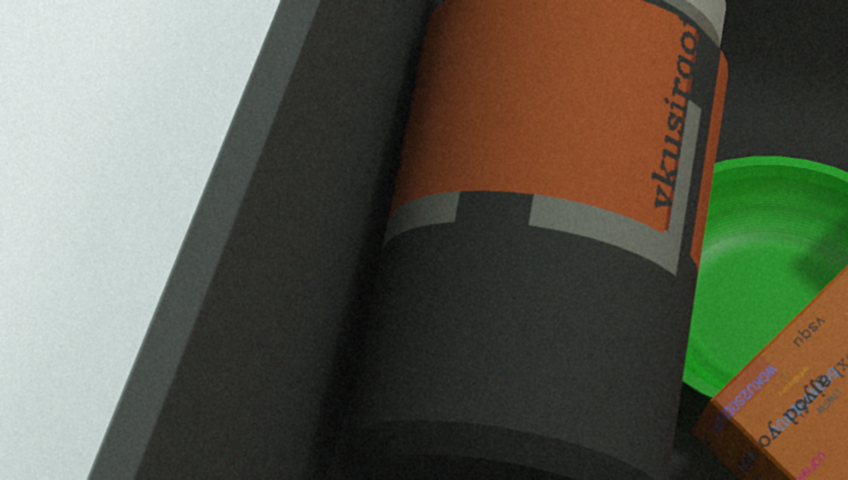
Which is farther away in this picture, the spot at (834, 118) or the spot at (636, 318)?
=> the spot at (834, 118)
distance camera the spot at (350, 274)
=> approx. 58.7 cm
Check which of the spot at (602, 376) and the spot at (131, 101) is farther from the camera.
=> the spot at (131, 101)
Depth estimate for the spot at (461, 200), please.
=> approx. 56.0 cm
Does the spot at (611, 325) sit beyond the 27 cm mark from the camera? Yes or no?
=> yes
